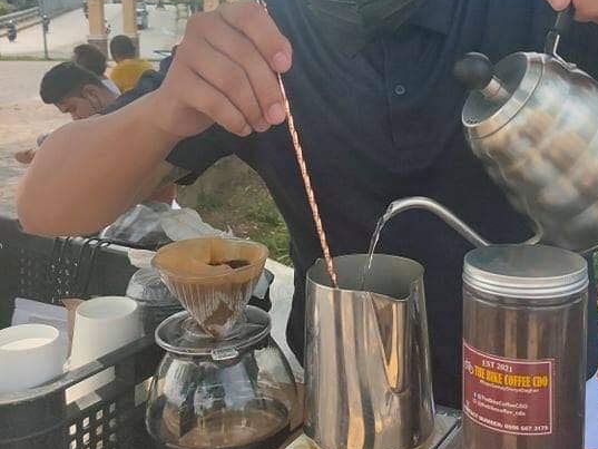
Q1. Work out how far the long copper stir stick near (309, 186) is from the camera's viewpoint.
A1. Roughly 74.2 cm from the viewpoint.

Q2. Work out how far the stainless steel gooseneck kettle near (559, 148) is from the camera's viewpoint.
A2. Roughly 70.9 cm from the viewpoint.

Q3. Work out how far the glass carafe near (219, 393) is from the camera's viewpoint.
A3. Roughly 82.9 cm from the viewpoint.

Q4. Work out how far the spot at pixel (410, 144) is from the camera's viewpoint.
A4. Roughly 103.0 cm from the viewpoint.

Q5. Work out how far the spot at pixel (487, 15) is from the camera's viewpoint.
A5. Roughly 105.1 cm from the viewpoint.

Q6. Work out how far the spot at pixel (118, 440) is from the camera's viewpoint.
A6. Roughly 90.1 cm from the viewpoint.

